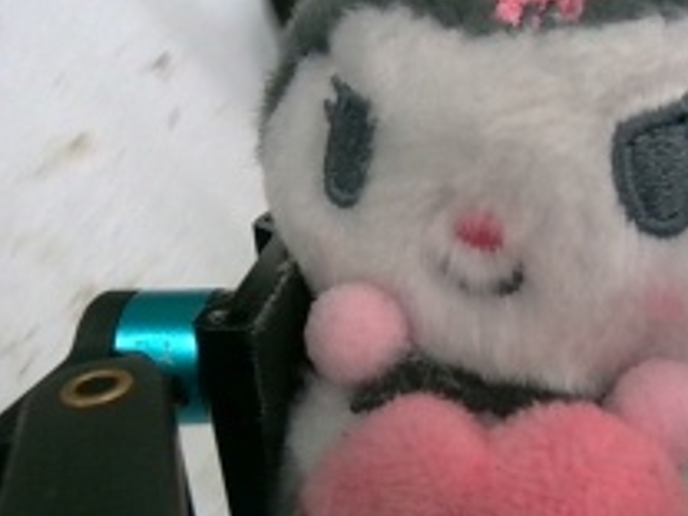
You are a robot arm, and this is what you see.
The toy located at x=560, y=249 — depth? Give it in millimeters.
69 millimeters.
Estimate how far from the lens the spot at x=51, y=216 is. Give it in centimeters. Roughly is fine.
30 centimeters.
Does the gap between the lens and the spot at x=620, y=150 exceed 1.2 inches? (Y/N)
Y.
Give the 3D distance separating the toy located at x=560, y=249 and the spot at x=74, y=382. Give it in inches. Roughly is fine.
2 inches.
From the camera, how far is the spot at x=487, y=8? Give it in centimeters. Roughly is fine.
7 centimeters.
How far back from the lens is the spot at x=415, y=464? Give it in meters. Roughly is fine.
0.06 meters.
